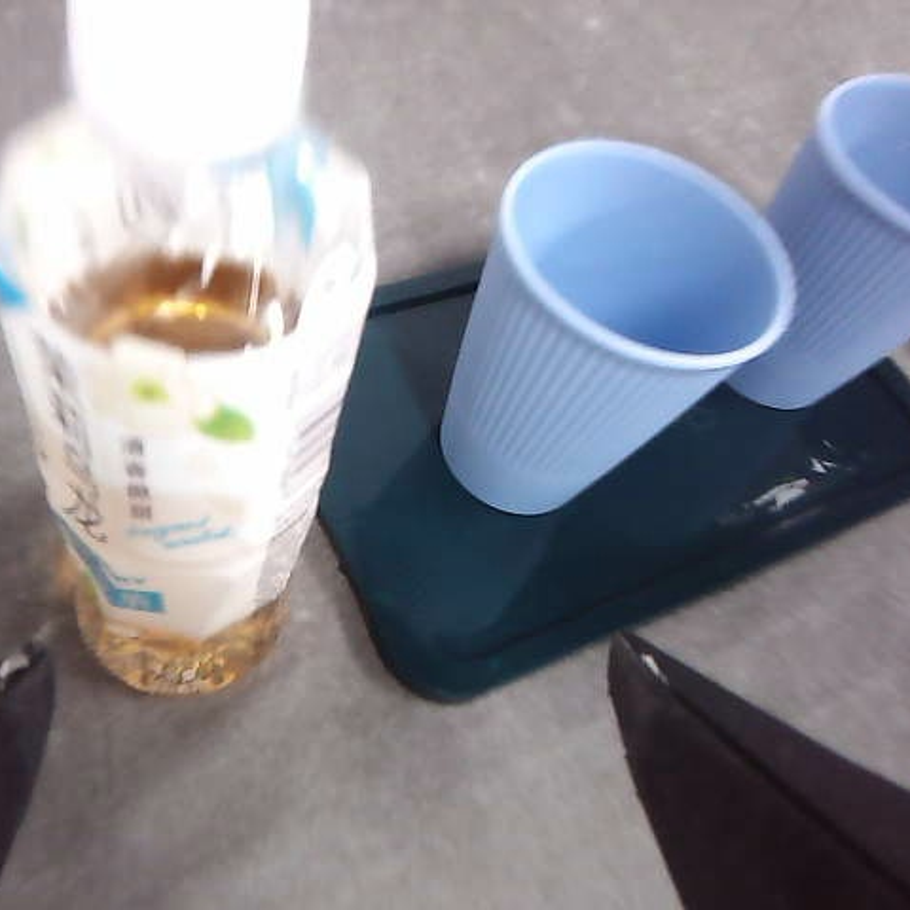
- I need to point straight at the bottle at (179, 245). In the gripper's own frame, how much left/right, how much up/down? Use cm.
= left: 2.3, up: 5.6
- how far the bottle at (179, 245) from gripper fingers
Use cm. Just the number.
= 6.4
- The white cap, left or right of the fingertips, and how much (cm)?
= left: 1.8
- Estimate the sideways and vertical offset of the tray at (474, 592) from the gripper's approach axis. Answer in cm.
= right: 4.7, down: 7.7
